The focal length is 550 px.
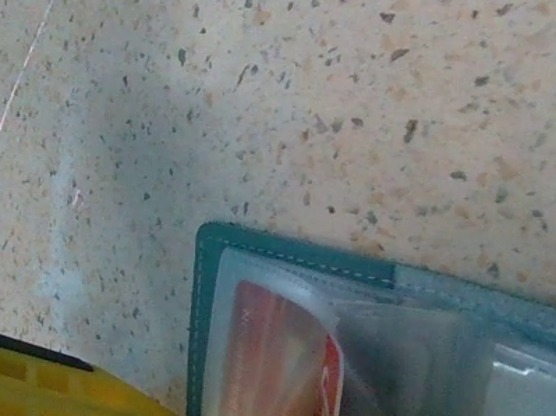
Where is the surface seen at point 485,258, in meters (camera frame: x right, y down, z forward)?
(0.035, 0.008, 0.088)

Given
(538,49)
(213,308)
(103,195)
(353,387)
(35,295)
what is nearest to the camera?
(538,49)

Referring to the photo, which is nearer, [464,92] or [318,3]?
[464,92]

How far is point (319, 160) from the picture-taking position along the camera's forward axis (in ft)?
0.372

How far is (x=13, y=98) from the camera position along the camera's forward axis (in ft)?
0.740

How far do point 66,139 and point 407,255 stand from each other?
5.46 inches

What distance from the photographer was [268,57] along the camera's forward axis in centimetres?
12.4

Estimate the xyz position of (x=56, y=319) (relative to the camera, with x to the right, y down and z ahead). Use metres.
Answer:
(-0.080, 0.041, 0.202)

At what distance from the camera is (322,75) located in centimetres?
11.3

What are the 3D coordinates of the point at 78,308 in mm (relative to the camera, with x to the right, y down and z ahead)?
(-68, 34, 189)

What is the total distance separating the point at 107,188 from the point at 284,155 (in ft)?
0.251

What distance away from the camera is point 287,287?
0.116 meters

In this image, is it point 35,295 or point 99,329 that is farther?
point 35,295

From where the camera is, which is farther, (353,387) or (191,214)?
(191,214)

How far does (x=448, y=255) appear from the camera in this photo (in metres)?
0.093

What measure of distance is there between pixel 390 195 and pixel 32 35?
0.168m

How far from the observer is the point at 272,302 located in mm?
120

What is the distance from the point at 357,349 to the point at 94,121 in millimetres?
120

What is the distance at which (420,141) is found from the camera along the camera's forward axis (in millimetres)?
97

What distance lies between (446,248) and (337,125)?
34 mm

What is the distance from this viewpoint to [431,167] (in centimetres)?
9.5

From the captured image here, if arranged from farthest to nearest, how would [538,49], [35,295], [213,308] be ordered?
[35,295], [213,308], [538,49]
